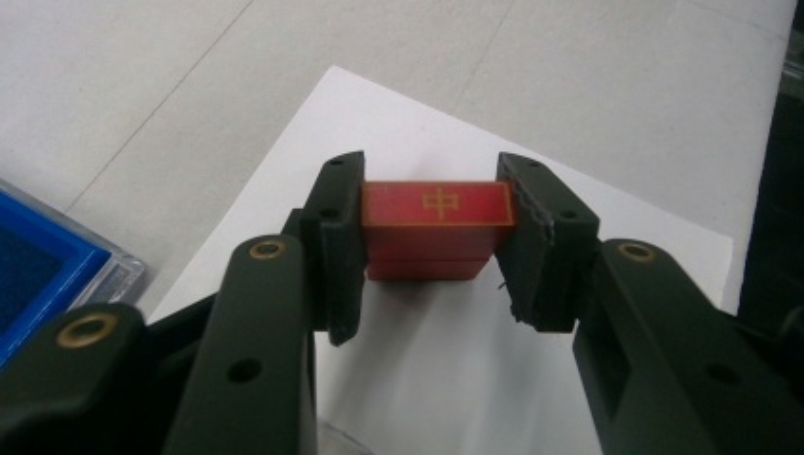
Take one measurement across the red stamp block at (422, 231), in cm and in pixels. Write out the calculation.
True span ≈ 3.3 cm
Edge pixels: (365, 231), (505, 231)
Span in pixels = 505 - 365 = 140 px
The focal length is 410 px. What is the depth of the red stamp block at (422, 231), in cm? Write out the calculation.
Distance from the camera = focal length * true span / span in pixels = 410 * 3.3 / 140 = 9.7 cm
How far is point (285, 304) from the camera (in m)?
0.063
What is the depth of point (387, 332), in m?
0.119
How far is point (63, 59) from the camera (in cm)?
14.8
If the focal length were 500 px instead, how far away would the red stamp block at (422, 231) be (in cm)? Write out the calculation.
Distance from the camera = focal length * true span / span in pixels = 500 * 3.3 / 140 = 11.8 cm
